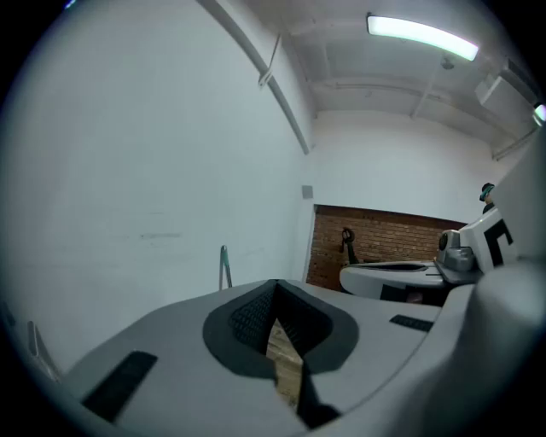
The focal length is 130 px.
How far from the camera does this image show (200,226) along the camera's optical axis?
0.460 meters

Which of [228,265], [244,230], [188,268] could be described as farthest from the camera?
[244,230]

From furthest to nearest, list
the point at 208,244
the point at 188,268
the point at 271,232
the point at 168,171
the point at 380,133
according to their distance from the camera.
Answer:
1. the point at 380,133
2. the point at 271,232
3. the point at 208,244
4. the point at 188,268
5. the point at 168,171

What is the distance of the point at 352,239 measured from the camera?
49.73 inches

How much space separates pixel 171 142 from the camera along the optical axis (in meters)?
0.305

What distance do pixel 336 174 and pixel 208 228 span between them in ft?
5.883

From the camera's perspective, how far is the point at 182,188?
378mm

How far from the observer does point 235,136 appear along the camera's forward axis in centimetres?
55.1

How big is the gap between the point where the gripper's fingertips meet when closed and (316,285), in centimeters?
220.1

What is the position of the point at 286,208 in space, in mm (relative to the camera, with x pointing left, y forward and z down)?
(-123, 1284, -95)

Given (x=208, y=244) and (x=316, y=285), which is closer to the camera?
(x=208, y=244)

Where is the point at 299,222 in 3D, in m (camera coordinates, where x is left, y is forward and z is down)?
(-0.359, 1.821, 0.061)

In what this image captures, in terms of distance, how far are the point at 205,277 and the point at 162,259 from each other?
0.701 ft

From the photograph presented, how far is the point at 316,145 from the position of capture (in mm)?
1785

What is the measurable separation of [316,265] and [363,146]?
1.982m

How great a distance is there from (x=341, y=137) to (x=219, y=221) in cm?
210.1

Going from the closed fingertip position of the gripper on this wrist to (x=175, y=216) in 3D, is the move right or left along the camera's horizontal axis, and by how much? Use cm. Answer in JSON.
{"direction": "left", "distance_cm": 33.4}

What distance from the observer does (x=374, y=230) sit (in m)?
1.622

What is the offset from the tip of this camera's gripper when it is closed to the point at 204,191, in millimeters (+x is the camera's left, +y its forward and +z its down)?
(277, 348, -156)

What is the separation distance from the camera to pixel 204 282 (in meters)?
0.488

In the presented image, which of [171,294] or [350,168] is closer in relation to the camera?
[171,294]

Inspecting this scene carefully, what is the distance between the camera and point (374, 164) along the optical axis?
149.0 cm

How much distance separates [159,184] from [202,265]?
34.6 cm

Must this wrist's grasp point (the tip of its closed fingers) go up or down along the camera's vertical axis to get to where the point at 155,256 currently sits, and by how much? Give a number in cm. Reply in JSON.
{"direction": "down", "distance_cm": 6.7}

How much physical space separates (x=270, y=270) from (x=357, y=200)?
1469 millimetres

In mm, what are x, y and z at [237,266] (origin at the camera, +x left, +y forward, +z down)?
(205, 687, 275)

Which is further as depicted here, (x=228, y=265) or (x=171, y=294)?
(x=228, y=265)
